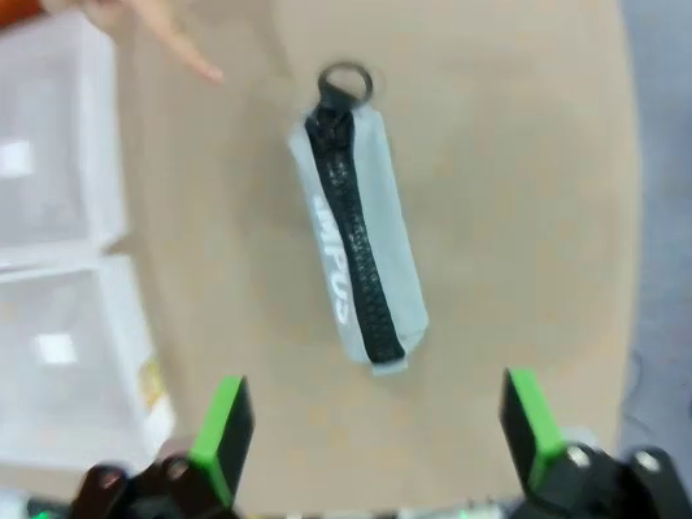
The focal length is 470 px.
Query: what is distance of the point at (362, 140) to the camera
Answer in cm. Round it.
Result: 32 centimetres
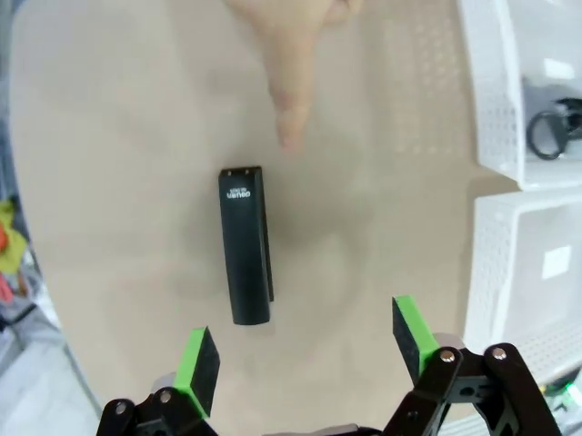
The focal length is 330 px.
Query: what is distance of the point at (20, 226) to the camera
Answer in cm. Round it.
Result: 106 centimetres
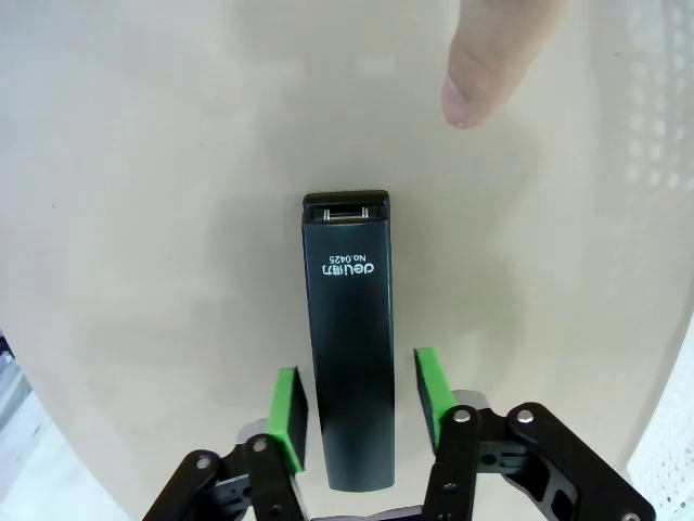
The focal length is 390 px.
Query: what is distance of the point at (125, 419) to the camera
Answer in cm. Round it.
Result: 18 centimetres
